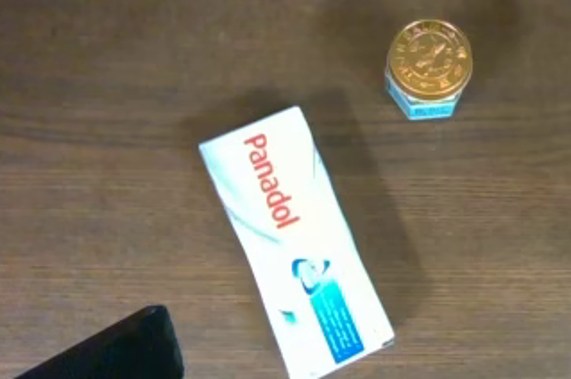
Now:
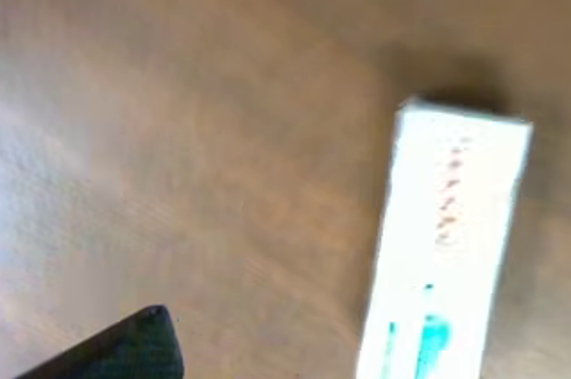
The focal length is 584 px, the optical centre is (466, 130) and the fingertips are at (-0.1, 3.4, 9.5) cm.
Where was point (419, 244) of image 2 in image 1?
[270, 235]
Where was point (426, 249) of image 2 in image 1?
[277, 237]
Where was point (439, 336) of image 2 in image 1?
[330, 300]
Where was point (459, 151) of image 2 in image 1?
[257, 150]
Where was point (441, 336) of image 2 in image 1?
[331, 299]
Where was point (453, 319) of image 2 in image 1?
[333, 278]
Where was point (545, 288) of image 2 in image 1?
[420, 231]
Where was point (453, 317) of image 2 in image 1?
[332, 277]
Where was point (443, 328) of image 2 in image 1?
[328, 290]
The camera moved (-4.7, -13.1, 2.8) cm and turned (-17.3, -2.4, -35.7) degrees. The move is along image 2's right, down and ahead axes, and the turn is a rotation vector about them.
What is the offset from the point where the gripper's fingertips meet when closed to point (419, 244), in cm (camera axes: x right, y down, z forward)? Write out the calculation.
Match in image 1: (270, 235)
Lens distortion: small
Without the rotation = (270, 235) rotated by (17.3, 2.4, 35.7) degrees = (321, -60)
Parallax in y = -60 - 244 = -304 px
Pixels from centre = -60 - 130 = -190 px
Depth = (focal length * move down - pixels from centre * move ahead) / parallax = (584 * (-13.1) - (-190) * 2.8) / (-304) = (-7650.4 - (-532)) / (-304) = -7118.4 / (-304) = 23.4 cm
Right of the camera = (x - centre x) * depth / focal length = (419 - 466) * 23.4 / 584 = -1.9 cm
Down from the camera = (y - centre y) * depth / focal length = (244 - 130) * 23.4 / 584 = 4.6 cm
From the fingertips = (right, down, depth) - fingertips = (-1.9, 4.6, 23.4) - (-0.1, 3.4, 9.5) = (-1.8, 1.2, 13.9) cm
Between the fingers? no
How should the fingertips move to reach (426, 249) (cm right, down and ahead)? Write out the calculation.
Match in image 1: (277, 237)
Lens distortion: small
Without the rotation = (277, 237) rotated by (17.3, 2.4, 35.7) degrees = (326, -54)
Parallax in y = -54 - 249 = -303 px
Pixels from centre = -54 - 130 = -184 px
Depth = (focal length * move down - pixels from centre * move ahead) / parallax = (584 * (-13.1) - (-184) * 2.8) / (-303) = (-7650.4 - (-515.2)) / (-303) = -7135.2 / (-303) = 23.5 cm
Right of the camera = (x - centre x) * depth / focal length = (426 - 466) * 23.5 / 584 = -1.6 cm
Down from the camera = (y - centre y) * depth / focal length = (249 - 130) * 23.5 / 584 = 4.8 cm
From the fingertips = (right, down, depth) - fingertips = (-1.6, 4.8, 23.5) - (-0.1, 3.4, 9.5) = (-1.5, 1.4, 14.0) cm
Between the fingers? no
